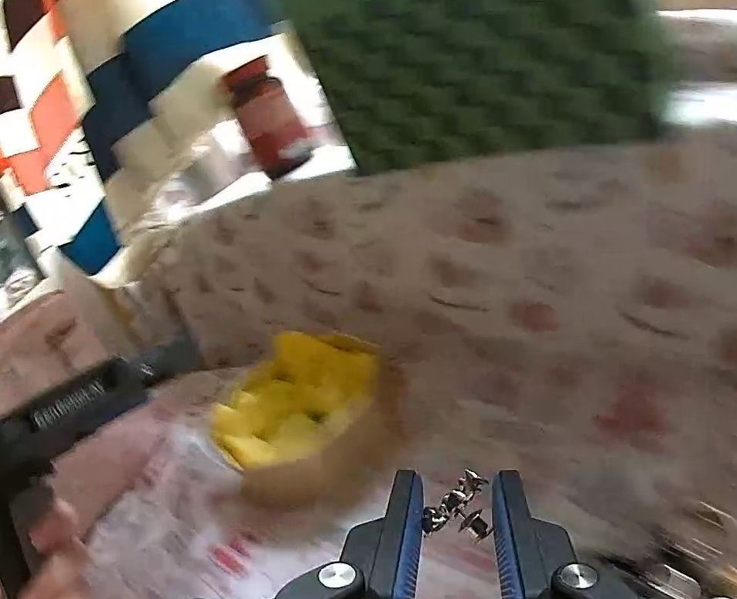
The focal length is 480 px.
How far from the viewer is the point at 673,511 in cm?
16.1

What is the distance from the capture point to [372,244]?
13.12 inches

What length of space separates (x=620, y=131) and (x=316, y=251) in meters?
0.25

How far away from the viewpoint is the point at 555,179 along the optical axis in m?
0.22

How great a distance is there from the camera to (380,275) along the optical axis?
0.35 metres

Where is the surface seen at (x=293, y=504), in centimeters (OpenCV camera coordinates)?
(-4.9, 12.1, 26.7)

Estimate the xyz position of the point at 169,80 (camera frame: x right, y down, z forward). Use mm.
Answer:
(-163, -175, 327)

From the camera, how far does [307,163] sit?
14.78 inches

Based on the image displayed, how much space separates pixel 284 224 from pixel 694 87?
30.8 cm

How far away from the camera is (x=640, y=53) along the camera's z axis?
141mm

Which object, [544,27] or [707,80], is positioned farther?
[707,80]

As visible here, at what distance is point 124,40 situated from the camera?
0.989 feet

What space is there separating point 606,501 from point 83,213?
0.57m

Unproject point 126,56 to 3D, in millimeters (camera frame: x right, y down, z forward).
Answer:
(-201, -197, 310)

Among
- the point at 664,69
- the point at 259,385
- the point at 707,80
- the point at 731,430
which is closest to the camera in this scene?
the point at 664,69

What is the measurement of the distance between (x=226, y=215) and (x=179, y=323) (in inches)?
10.42

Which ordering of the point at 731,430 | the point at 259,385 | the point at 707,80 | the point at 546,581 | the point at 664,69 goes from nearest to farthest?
the point at 546,581 → the point at 664,69 → the point at 731,430 → the point at 707,80 → the point at 259,385

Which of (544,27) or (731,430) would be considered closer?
(544,27)

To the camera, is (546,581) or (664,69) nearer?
(546,581)

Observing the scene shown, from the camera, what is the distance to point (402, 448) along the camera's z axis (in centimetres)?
27.0

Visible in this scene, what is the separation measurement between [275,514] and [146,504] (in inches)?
6.04

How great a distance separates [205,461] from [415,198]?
24.3cm

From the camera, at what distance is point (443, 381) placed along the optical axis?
1.019 feet
